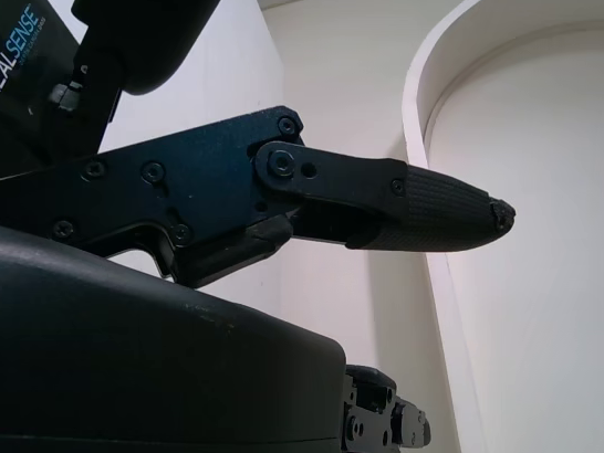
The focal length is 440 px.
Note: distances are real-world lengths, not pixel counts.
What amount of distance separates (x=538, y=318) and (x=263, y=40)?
729 mm

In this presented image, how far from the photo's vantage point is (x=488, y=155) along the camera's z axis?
3.279 ft

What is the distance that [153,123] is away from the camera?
0.423 m

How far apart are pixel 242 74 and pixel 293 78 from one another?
665 millimetres

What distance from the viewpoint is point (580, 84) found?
3.303ft

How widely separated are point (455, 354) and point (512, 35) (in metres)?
0.926

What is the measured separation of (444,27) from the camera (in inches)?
42.50

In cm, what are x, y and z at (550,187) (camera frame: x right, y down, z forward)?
(52.4, -8.3, 90.0)

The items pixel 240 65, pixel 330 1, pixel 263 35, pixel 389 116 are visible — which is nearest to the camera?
pixel 240 65

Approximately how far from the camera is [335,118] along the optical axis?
1204mm

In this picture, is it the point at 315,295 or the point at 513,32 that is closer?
the point at 315,295

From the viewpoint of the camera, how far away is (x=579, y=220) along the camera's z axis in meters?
0.842

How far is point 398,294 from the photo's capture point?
36.63 inches

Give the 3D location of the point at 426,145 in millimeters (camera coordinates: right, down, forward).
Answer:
(302, -197, 1050)

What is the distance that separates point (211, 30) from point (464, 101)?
29.81 inches

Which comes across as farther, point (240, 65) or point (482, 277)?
point (482, 277)

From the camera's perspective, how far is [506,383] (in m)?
0.738

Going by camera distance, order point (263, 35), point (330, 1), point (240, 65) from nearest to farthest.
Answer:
point (240, 65) < point (263, 35) < point (330, 1)

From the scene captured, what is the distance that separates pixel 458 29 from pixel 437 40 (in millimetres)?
87

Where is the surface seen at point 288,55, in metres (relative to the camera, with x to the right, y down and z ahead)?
(-0.043, -0.539, 1.381)

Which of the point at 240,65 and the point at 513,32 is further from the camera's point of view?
the point at 513,32

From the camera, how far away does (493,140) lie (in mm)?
1016

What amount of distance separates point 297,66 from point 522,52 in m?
0.634
